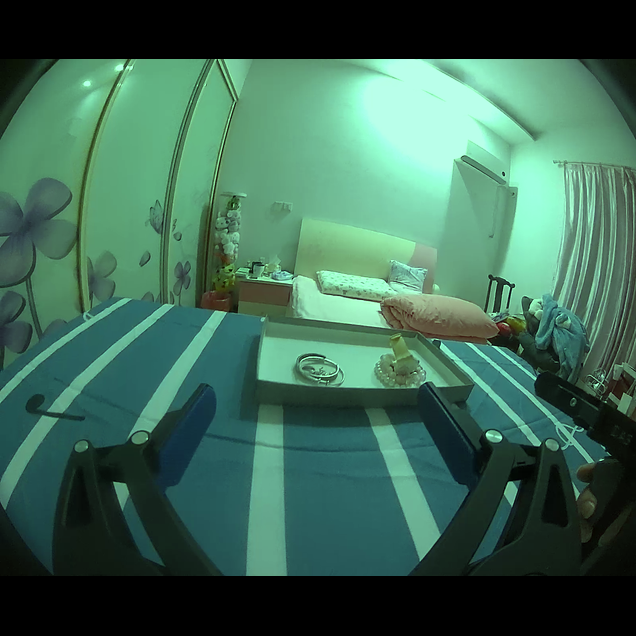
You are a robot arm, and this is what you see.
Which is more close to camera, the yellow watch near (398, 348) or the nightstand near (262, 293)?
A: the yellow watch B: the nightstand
A

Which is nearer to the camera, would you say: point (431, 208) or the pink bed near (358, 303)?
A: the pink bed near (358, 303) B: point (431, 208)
A

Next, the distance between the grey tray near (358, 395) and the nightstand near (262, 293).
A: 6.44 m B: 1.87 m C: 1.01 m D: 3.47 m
B

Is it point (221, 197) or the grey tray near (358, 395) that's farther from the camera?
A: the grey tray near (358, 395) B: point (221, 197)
B

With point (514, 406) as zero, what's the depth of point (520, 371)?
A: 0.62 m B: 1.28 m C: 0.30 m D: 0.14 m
D

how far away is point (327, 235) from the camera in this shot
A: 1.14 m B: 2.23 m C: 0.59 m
B

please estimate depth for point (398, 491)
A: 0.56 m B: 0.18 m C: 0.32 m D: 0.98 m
B

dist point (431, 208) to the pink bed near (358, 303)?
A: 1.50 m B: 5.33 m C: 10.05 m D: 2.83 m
A

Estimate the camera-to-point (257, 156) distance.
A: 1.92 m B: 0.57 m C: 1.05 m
A

